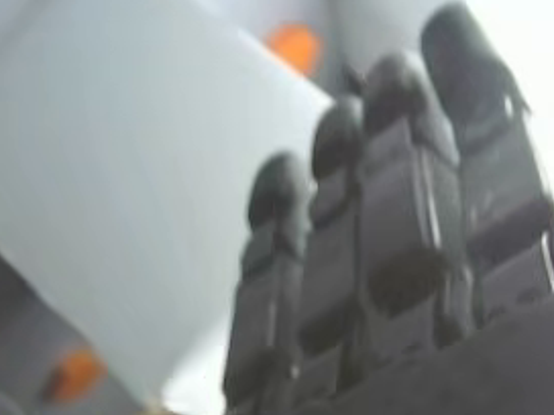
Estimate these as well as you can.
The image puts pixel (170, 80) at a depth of 0.29 m.
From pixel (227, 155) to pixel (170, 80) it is 0.05 m.
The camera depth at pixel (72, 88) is 0.30 m.
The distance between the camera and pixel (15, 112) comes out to 0.31 m.
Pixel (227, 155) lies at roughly 0.28 m from the camera.
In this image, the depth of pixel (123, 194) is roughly 0.28 m.
